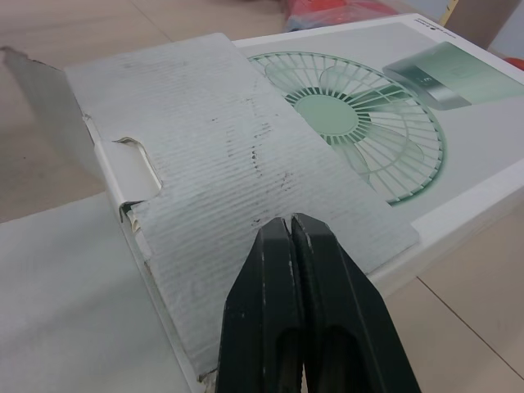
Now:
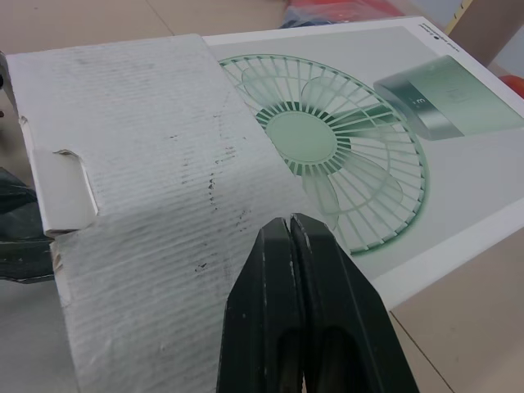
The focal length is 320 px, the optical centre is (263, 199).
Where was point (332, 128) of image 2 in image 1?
[351, 106]
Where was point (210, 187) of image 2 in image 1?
[253, 157]
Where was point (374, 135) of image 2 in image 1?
[390, 109]
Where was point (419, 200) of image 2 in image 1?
[439, 158]
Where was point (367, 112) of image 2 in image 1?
[380, 91]
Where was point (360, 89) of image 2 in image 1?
[371, 74]
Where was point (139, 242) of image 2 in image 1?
[201, 204]
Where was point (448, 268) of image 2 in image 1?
[474, 211]
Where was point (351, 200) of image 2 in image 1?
[378, 162]
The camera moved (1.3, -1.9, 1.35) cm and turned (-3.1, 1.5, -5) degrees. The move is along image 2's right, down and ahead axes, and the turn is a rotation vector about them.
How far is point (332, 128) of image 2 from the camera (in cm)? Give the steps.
Match in image 1: (351, 106)
Lens distortion: small
Without the rotation = (351, 106) rotated by (3.1, -1.5, 5) degrees = (352, 95)
Shift in y = 95 - 128 = -33 px
Pixels from centre = 95 - 199 = -104 px
Depth = (focal length * move down - pixels from centre * move ahead) / shift = (320 * (-1.9) - (-104) * 1.35) / (-33) = (-608 - (-140.4)) / (-33) = -467.6 / (-33) = 14.2 cm
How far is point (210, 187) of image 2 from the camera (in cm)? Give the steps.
Match in image 1: (253, 157)
Lens distortion: small
Without the rotation = (253, 157) rotated by (3.1, -1.5, 5) degrees = (249, 138)
Shift in y = 138 - 187 = -49 px
Pixels from centre = 138 - 199 = -61 px
Depth = (focal length * move down - pixels from centre * move ahead) / shift = (320 * (-1.9) - (-61) * 1.35) / (-49) = (-608 - (-82.35)) / (-49) = -525.65 / (-49) = 10.7 cm
